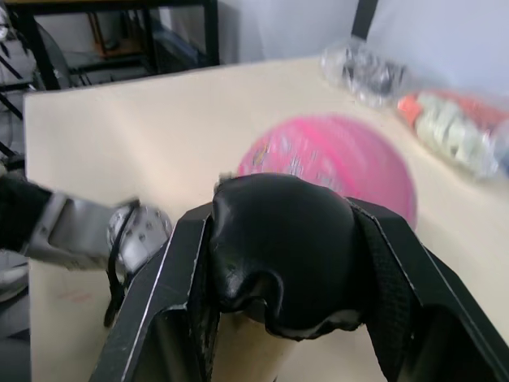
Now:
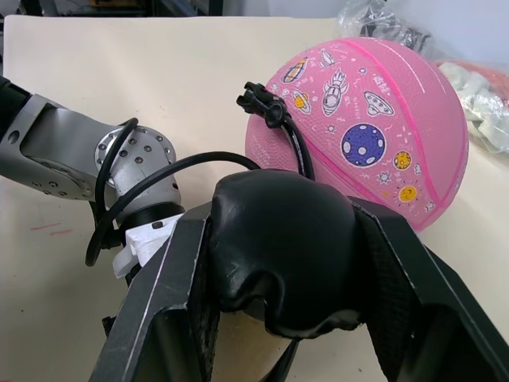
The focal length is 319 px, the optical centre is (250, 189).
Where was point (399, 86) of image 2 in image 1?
[342, 163]
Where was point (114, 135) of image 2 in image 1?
[120, 215]
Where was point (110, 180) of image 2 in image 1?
[120, 258]
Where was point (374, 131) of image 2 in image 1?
hidden
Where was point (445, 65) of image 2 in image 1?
[422, 95]
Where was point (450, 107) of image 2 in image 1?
[392, 172]
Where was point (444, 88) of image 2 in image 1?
[385, 156]
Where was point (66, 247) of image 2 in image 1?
[88, 311]
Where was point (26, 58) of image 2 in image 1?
[45, 136]
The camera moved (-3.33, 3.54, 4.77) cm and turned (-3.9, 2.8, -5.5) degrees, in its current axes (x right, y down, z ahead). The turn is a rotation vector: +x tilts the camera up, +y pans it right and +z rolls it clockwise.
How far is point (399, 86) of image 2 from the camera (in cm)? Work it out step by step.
Match in image 1: (342, 163)
Lens distortion: small
Without the rotation = (342, 163) rotated by (3.9, -2.8, 5.5) degrees = (329, 150)
Disparity in x = 329 - 399 = -70 px
Pixels from centre = 329 - 250 = 79 px
Depth = (focal length · move right - pixels from centre · move ahead) / disparity = (319 · (-3.33) - 79 · 4.77) / (-70) = (-1062.27 - 376.83) / (-70) = -1439.1 / (-70) = 20.6 cm
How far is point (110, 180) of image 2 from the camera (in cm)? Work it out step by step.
Match in image 1: (120, 258)
Lens distortion: small
Without the rotation = (120, 258) rotated by (3.9, -2.8, 5.5) degrees = (98, 223)
Disparity in y = 223 - 180 = 43 px
Pixels from centre = 223 - 189 = 34 px
Depth = (focal length · move down - pixels from centre · move ahead) / disparity = (319 · 3.54 - 34 · 4.77) / 43 = (1129.26 - 162.18) / 43 = 967.08 / 43 = 22.5 cm
